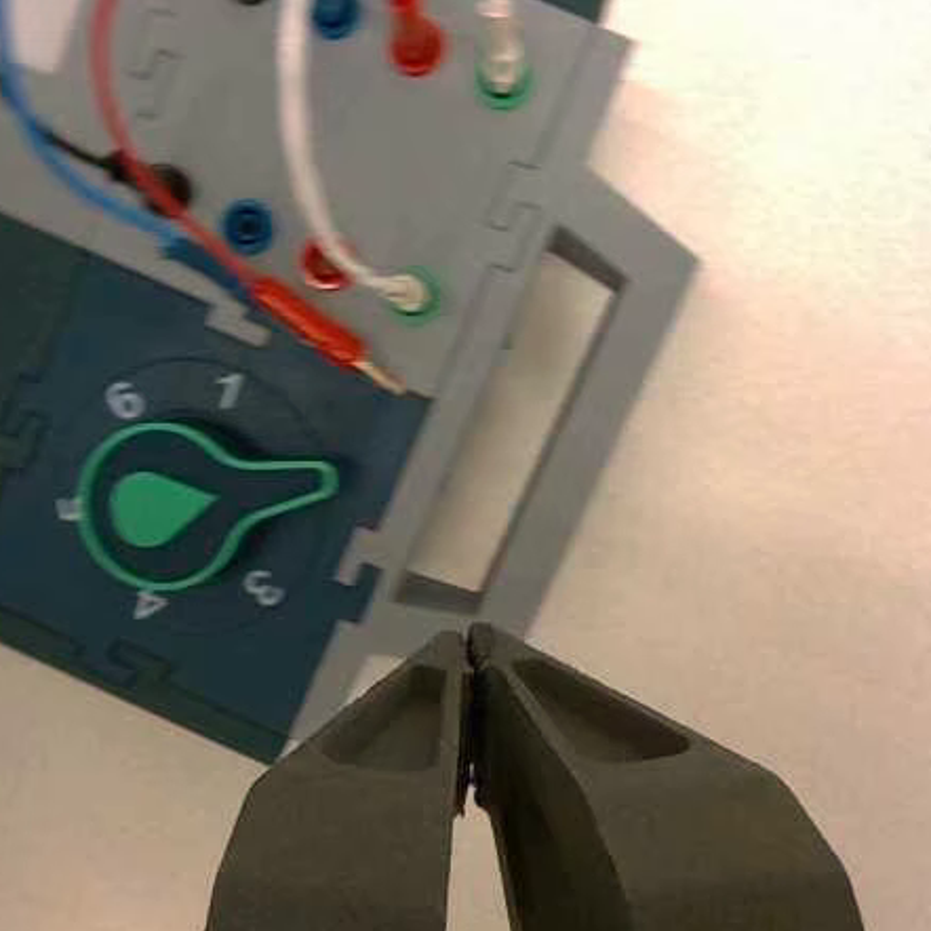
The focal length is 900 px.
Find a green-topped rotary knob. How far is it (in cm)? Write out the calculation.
Pixel: (163, 510)
Endpoints: (180, 588), (219, 443)
Size in the image = √((219 − 180)² + (588 − 443)²) = 150 px
Actual size ≈ 3.6 cm
Distance = focal length × actual size / size in the image = 900 × 3.6 / 150 = 21.6 cm
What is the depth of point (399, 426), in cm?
22.6
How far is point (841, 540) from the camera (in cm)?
30.1
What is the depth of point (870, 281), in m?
0.29
